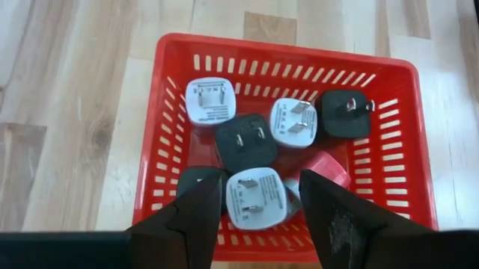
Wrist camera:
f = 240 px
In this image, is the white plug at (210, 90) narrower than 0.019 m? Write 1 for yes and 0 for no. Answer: 0
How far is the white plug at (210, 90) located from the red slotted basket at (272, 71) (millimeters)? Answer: The 3D distance between the white plug at (210, 90) and the red slotted basket at (272, 71) comes to 39 mm.
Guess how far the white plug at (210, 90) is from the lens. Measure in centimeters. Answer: The depth of the white plug at (210, 90) is 14.6 cm.
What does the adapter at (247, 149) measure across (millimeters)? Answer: To grasp the adapter at (247, 149), the gripper must open about 33 mm.
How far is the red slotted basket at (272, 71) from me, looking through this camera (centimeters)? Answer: From where the picture was taken, the red slotted basket at (272, 71) is about 14.7 cm away.
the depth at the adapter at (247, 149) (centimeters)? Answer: Along the camera's viewing axis, the adapter at (247, 149) is 13.9 cm out.
